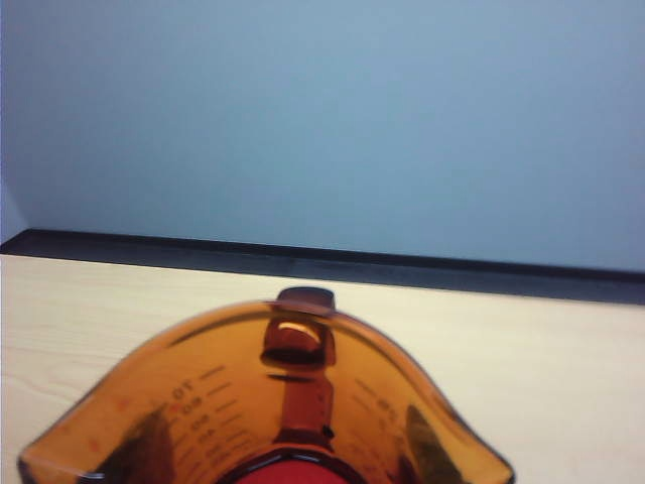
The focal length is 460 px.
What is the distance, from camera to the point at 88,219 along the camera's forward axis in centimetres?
218.5

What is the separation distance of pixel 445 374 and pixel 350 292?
15.9 centimetres

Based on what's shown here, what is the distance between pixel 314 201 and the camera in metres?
1.831

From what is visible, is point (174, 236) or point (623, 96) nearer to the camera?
point (623, 96)

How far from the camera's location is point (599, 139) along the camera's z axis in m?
1.483

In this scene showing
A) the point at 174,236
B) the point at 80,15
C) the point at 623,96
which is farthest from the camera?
the point at 174,236

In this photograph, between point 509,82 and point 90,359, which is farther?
point 509,82

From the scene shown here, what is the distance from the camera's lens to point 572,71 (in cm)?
138.0

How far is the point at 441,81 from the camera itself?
147.1cm

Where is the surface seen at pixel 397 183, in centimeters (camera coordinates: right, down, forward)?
(26.0, -21.6, 171.8)

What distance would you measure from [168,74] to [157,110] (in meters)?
0.162

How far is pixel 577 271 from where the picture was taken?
1744mm

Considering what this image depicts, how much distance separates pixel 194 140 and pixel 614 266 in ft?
5.463

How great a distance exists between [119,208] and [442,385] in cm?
199.8

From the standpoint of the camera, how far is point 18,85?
5.959 feet

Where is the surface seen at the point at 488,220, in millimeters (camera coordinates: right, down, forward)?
(601, -76, 1727)

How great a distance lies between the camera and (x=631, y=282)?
1.711 m
